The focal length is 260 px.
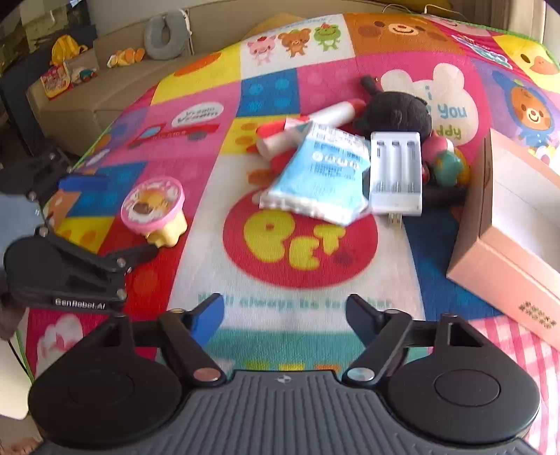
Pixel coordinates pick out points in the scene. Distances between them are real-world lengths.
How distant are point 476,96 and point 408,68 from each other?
0.111 meters

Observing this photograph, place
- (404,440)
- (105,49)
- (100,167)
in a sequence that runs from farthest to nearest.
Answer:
(105,49), (100,167), (404,440)

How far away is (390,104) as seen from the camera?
0.246 m

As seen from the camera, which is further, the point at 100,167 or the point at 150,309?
the point at 100,167

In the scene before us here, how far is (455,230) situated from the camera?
0.213 m

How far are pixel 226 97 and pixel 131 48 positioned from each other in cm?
133.8

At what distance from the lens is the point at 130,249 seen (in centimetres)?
17.3

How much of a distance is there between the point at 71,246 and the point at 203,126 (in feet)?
0.873

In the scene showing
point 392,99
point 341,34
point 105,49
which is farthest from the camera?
point 105,49

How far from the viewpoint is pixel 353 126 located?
29.4cm

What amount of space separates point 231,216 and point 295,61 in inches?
11.89

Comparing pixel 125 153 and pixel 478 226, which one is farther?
pixel 125 153

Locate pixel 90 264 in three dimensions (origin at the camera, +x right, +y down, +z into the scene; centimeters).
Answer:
(-12.6, 1.9, 13.5)

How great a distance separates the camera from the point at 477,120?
0.268m

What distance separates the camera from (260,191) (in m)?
0.247

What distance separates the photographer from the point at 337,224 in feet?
0.721

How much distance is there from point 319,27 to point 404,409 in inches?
19.53

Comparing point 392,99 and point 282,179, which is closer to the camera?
point 282,179

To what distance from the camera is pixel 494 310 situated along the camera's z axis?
0.524 ft

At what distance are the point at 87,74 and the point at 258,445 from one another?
74.34 inches

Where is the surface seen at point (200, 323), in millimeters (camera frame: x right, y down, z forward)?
(-33, 34, 95)

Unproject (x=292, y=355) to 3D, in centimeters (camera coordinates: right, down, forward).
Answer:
(0.5, 7.7, 15.5)

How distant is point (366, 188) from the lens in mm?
217
